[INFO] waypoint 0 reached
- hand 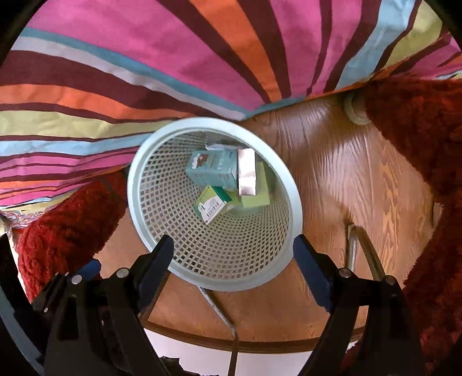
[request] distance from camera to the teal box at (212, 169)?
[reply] 311 mm
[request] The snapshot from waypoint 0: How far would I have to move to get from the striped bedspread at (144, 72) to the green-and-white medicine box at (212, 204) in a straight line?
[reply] 275 mm
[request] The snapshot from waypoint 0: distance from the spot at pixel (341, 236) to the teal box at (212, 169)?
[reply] 383 mm
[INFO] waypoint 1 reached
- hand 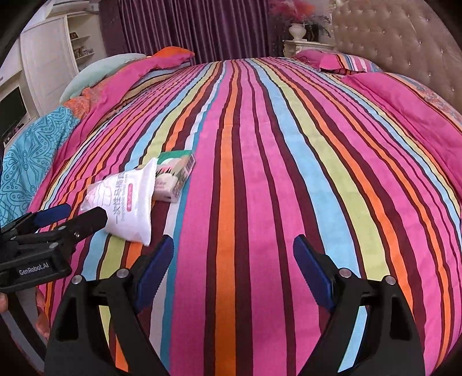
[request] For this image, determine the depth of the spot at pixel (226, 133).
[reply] 281 mm
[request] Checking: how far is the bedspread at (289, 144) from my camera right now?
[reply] 244 mm
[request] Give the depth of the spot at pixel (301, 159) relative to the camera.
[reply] 219 mm
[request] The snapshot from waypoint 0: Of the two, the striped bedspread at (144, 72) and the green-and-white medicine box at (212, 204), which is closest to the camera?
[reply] the striped bedspread
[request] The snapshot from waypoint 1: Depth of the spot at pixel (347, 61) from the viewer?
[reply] 544 mm
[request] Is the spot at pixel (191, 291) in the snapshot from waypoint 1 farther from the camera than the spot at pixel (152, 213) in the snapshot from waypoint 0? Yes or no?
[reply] no
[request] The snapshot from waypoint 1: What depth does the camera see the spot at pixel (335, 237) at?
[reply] 145 mm
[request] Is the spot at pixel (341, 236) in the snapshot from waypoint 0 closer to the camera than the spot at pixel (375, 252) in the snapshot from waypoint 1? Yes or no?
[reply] no
